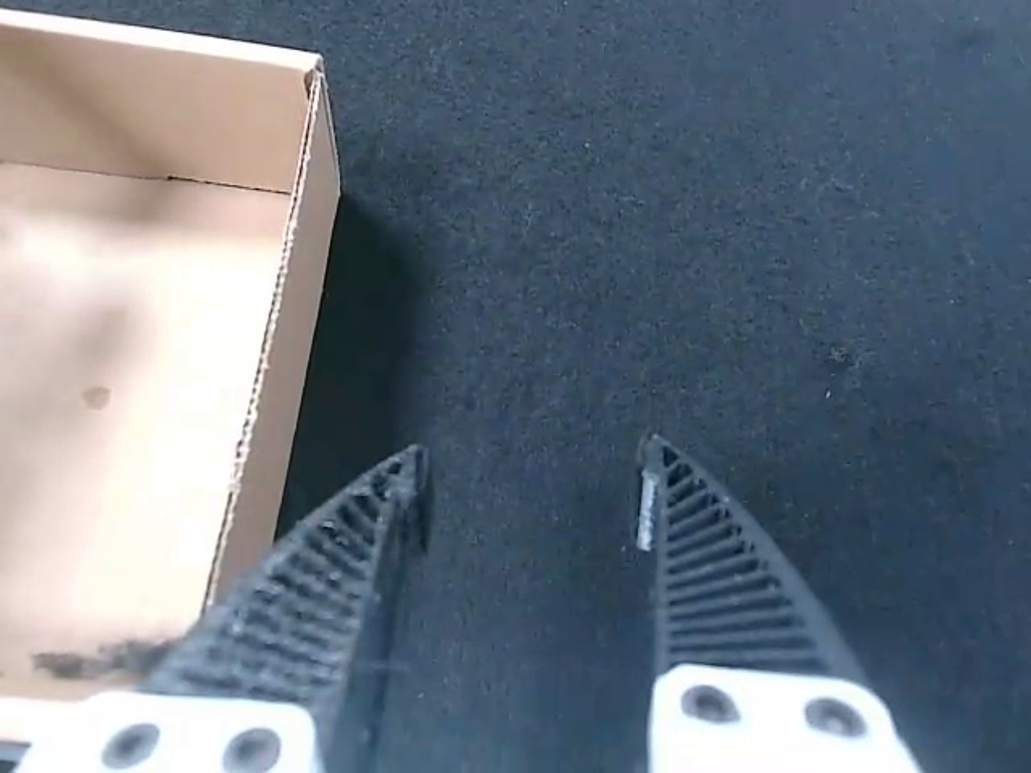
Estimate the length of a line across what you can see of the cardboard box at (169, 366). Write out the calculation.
Actual size: about 14.1 cm
Endpoints: (169, 33), (169, 641)
Size in the image = 641 - 33 = 608 px
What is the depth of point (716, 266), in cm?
22.3
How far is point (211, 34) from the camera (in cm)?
24.5
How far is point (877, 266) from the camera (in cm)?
22.7
